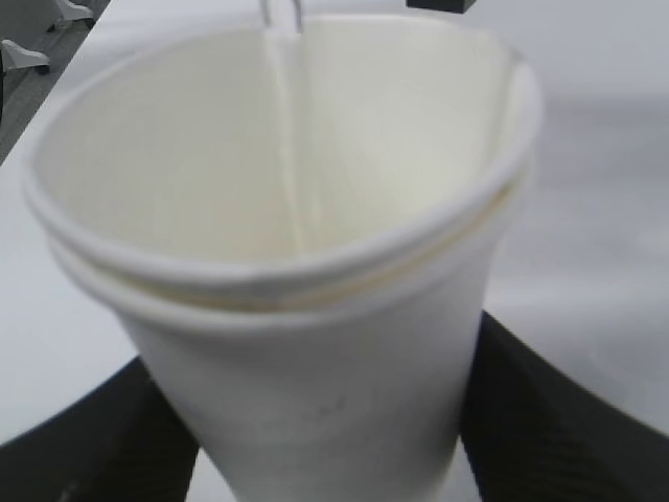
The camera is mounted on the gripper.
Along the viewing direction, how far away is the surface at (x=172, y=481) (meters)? 0.092 m
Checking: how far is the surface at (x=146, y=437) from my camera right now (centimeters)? 7.9 cm
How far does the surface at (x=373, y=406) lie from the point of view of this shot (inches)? 2.9 in
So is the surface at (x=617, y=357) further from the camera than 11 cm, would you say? Yep
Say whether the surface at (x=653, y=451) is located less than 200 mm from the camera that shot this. Yep
